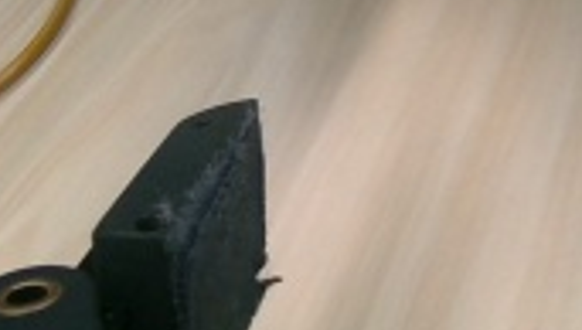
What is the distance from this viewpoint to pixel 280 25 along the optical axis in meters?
0.288

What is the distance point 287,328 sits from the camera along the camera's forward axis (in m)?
0.228

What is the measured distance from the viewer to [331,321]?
22.8cm

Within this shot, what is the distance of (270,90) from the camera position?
27.3 centimetres

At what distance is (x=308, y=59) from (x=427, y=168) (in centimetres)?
6.4

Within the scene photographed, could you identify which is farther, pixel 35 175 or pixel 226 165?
pixel 35 175

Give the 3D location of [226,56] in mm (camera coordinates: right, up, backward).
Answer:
(-23, 41, -282)

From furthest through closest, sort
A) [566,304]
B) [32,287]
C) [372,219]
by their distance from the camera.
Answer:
[372,219] > [566,304] > [32,287]

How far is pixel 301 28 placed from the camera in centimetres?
28.7

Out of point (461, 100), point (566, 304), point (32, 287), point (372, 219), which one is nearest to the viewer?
point (32, 287)

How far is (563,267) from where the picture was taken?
0.229 meters

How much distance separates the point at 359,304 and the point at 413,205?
3.8cm

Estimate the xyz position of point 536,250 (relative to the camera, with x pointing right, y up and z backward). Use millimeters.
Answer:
(79, -28, -232)

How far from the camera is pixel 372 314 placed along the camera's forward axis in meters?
0.227

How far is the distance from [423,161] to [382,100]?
0.096ft

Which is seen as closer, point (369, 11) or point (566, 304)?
point (566, 304)

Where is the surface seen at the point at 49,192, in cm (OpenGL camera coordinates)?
(-7.8, -0.8, -25.8)

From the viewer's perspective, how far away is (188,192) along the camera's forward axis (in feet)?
0.257

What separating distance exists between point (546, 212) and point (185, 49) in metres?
0.146

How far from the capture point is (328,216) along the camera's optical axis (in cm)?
24.5

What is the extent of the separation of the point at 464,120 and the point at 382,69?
0.037 metres

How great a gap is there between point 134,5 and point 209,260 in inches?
9.37

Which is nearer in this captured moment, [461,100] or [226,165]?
[226,165]
